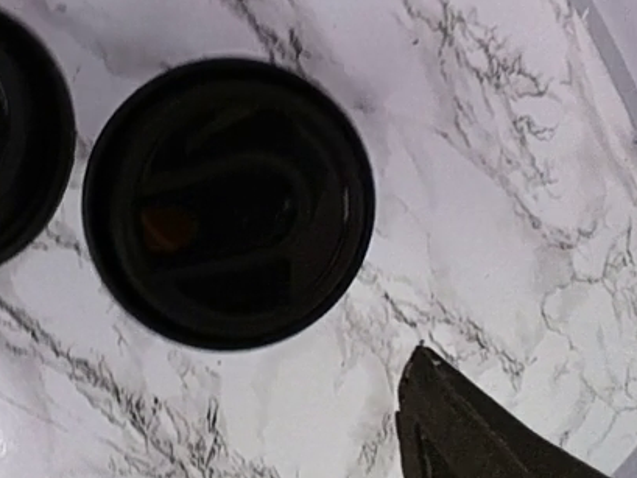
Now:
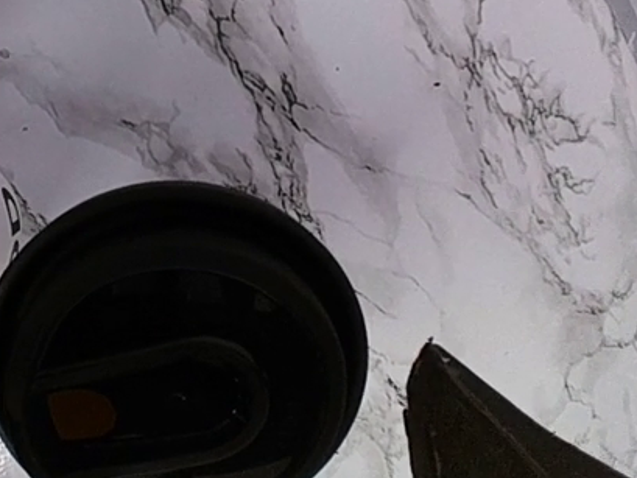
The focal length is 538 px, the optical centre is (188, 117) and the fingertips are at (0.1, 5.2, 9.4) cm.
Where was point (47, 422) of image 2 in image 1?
[139, 239]
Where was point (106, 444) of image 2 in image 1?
[186, 254]
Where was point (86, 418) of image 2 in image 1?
[172, 228]
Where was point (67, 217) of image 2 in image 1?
[157, 84]
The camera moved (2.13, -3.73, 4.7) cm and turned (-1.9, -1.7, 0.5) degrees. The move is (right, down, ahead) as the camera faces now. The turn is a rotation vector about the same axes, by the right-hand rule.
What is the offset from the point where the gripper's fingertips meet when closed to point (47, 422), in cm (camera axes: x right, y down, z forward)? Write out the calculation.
Same point in image 1: (139, 239)
Lens distortion: too large to triangulate
Depth by eye ≈ 9.8 cm
Right of the camera ≈ -2.9 cm
Down from the camera ≈ 6.4 cm
From the fingertips = (right, down, depth) - fingertips = (-2.9, 6.4, 9.8) - (0.1, 5.2, 9.4) = (-3.0, 1.2, 0.4) cm
Between the fingers? maybe
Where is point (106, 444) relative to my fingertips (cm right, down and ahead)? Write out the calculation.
Same point in image 1: (186, 254)
Lens distortion: too large to triangulate
Depth by eye ≈ 9.7 cm
Right of the camera ≈ -1.7 cm
Down from the camera ≈ 6.8 cm
From the fingertips = (right, down, depth) - fingertips = (-1.7, 6.8, 9.7) - (0.1, 5.2, 9.4) = (-1.8, 1.6, 0.3) cm
Between the fingers? maybe
